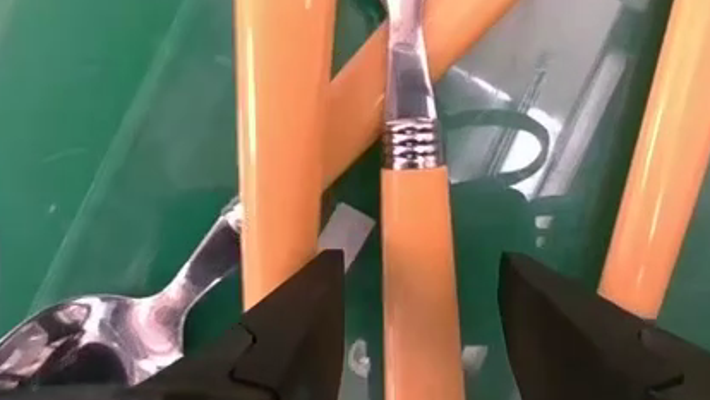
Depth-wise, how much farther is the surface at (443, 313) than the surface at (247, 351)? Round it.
4 cm
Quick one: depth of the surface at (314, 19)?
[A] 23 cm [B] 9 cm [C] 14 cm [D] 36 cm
B
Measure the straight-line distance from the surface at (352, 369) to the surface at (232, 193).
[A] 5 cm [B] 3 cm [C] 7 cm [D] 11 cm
A
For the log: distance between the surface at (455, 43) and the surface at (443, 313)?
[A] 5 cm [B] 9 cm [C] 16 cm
A
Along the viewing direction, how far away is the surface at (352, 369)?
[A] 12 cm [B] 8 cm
A
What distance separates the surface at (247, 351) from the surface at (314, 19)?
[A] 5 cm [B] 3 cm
A
